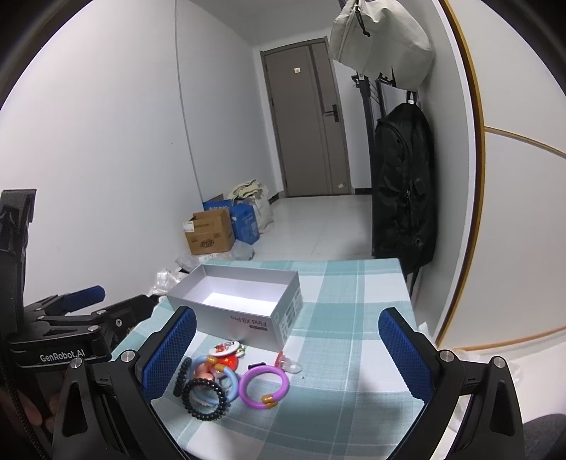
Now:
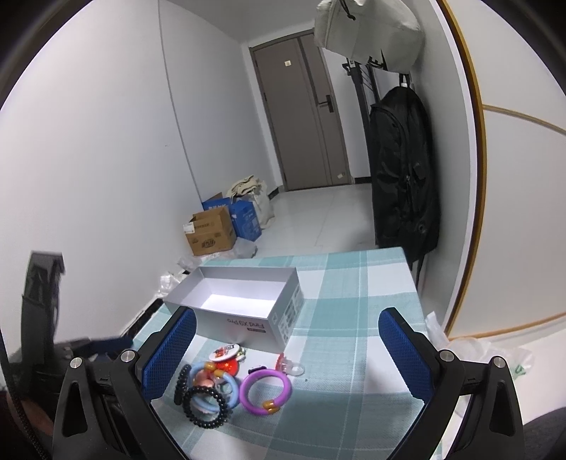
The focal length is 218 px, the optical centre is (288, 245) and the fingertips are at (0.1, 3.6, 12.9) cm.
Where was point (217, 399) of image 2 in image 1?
[217, 392]
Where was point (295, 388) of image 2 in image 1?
[293, 385]
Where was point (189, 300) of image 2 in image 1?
[190, 296]
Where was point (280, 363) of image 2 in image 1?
[279, 360]
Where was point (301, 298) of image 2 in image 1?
[301, 301]
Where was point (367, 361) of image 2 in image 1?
[361, 363]
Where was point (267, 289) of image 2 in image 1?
[269, 290]
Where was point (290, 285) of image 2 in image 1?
[292, 288]
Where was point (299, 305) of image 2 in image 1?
[298, 307]
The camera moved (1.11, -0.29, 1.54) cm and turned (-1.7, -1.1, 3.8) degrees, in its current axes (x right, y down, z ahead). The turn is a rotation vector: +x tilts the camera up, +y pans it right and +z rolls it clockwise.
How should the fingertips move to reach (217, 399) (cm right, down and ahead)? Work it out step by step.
Same point in image 1: (217, 392)
Lens distortion: too large to triangulate
Depth ≈ 16.9 cm
Right of the camera ≈ -7.1 cm
Down from the camera ≈ 15.5 cm
From the fingertips = (right, down, depth) - fingertips = (-7.1, 15.5, 16.9) - (0.1, 3.6, 12.9) = (-7.2, 11.9, 4.0) cm
Would closing now pinch that exact spot? no
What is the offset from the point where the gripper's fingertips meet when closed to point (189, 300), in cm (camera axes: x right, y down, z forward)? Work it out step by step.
Same point in image 1: (190, 296)
Lens distortion: too large to triangulate
Depth ≈ 32.6 cm
Right of the camera ≈ -16.5 cm
Down from the camera ≈ 9.1 cm
From the fingertips = (right, down, depth) - fingertips = (-16.5, 9.1, 32.6) - (0.1, 3.6, 12.9) = (-16.6, 5.5, 19.7) cm
Would closing now pinch that exact spot? no
